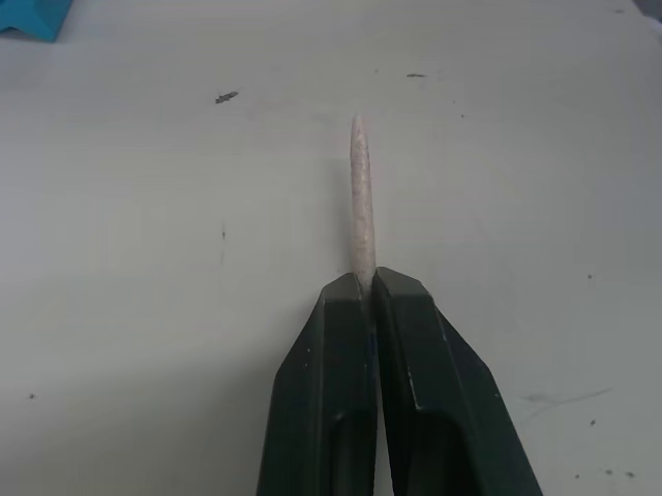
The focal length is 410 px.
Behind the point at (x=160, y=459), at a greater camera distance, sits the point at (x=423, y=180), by 3.3 cm.
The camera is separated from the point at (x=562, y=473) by 8.3 cm.
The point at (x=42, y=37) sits 12.2 cm from the camera.
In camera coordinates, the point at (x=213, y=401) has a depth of 8.5 cm.
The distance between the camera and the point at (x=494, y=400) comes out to 6.1 cm.
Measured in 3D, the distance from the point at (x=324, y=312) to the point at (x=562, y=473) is 6.2 cm.
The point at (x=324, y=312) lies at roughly 7.4 cm from the camera.
